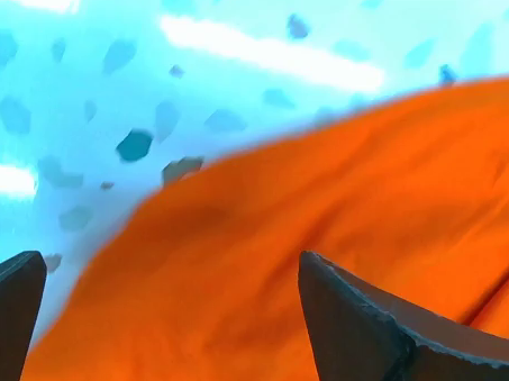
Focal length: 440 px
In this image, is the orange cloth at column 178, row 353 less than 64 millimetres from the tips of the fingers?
No

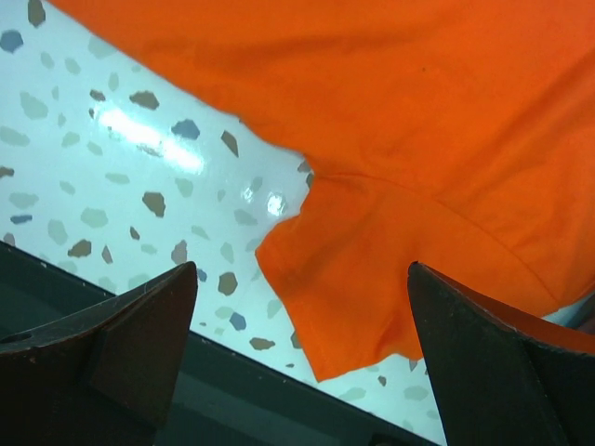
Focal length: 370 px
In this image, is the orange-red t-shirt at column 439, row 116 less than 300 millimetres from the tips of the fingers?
Yes

